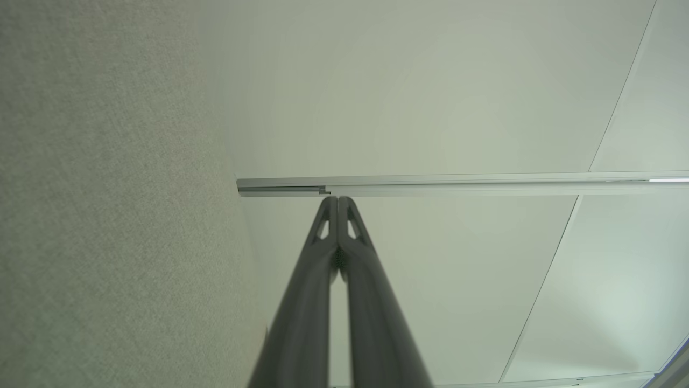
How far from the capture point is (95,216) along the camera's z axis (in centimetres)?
16.5

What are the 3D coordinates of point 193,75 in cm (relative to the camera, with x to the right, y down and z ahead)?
(-17.2, -12.2, 29.9)

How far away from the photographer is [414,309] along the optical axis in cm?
97.2

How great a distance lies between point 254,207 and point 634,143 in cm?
108.3

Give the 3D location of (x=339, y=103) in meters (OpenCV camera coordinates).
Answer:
(-0.011, -0.195, 0.654)

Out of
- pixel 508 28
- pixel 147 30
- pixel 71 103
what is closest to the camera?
pixel 71 103

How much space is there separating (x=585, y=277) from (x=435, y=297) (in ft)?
1.730

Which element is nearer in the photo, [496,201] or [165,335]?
[165,335]

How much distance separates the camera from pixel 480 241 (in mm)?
839

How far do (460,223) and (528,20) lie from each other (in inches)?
21.36

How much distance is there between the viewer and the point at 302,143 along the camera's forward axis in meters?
0.697

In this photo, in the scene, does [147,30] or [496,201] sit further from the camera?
[496,201]

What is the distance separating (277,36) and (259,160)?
303 mm

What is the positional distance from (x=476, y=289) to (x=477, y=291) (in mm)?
12

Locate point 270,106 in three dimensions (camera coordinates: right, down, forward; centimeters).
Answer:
(-18.1, -18.8, 65.2)

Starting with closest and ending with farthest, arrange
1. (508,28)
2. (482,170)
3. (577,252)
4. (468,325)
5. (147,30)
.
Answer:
(147,30) → (508,28) → (482,170) → (577,252) → (468,325)

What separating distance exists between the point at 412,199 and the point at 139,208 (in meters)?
0.677

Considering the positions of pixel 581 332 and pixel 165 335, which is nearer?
pixel 165 335

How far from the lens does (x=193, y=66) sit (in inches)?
11.85

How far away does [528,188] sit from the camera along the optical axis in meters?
0.755

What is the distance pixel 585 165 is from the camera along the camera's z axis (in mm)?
727

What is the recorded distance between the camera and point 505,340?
105.0cm

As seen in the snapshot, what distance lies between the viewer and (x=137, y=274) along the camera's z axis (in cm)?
19.7
